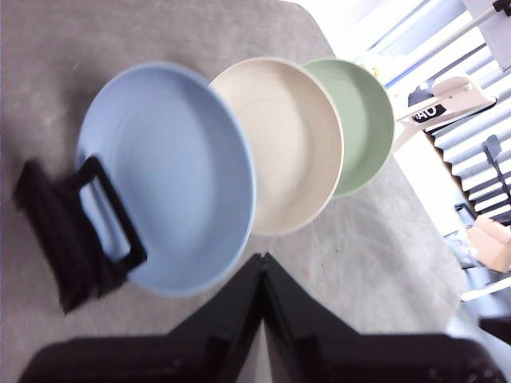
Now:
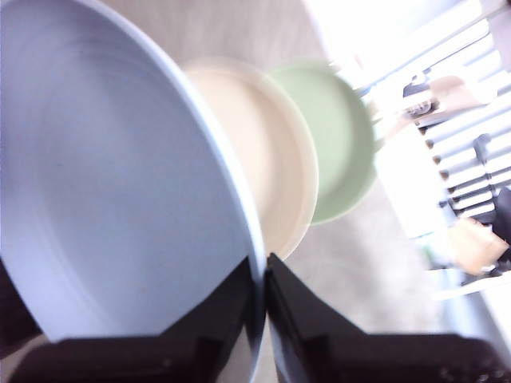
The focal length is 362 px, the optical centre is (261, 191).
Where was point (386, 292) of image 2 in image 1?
[412, 268]
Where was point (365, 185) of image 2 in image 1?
[384, 156]
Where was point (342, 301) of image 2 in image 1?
[372, 273]
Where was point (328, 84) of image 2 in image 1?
[345, 75]
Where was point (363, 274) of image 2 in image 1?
[388, 251]
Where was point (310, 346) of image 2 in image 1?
on the gripper
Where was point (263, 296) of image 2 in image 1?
on the gripper
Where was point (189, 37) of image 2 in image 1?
[220, 52]
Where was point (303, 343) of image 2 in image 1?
on the gripper
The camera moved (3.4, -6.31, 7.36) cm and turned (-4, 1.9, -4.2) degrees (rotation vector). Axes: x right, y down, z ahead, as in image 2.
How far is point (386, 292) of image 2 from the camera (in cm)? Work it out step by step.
Same point in image 1: (412, 268)
Lens distortion: small
With the camera's turn undone = (412, 268) rotated by (4, -1.9, 4.2) degrees = (391, 251)
Shift in y = 251 - 292 = -41 px
Pixels from centre = 251 - 191 = 60 px
Depth = (focal length · move down - pixels from centre · move ahead) / shift = (362 · (-6.31) - 60 · 7.36) / (-41) = (-2284.22 - 441.6) / (-41) = -2725.82 / (-41) = 66.5 cm
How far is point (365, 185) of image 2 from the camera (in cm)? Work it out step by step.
Same point in image 1: (384, 156)
Lens distortion: small
With the camera's turn undone = (384, 156) rotated by (4, -1.9, 4.2) degrees = (375, 140)
Shift in y = 140 - 185 = -45 px
Pixels from centre = 140 - 191 = -51 px
Depth = (focal length · move down - pixels from centre · move ahead) / shift = (362 · (-6.31) - (-51) · 7.36) / (-45) = (-2284.22 - (-375.36)) / (-45) = -1908.86 / (-45) = 42.4 cm
